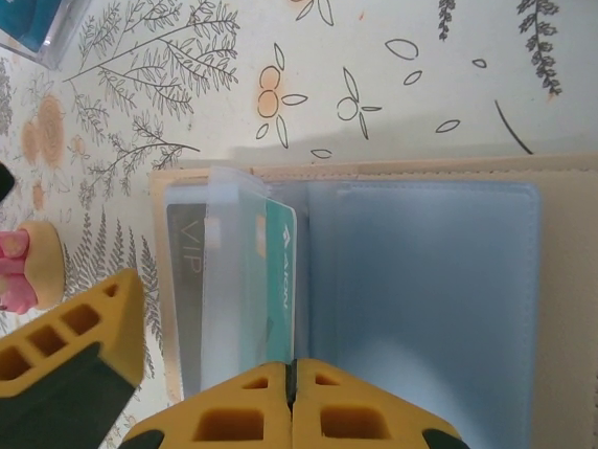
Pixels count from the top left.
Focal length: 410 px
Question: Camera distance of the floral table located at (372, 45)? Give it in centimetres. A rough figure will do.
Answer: 11

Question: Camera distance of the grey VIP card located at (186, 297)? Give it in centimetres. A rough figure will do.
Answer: 15

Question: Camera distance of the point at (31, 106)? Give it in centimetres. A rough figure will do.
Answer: 28

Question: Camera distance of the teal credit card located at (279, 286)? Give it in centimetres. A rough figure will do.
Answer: 12

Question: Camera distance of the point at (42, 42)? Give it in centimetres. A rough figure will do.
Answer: 23

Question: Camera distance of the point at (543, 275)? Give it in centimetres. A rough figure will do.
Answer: 9

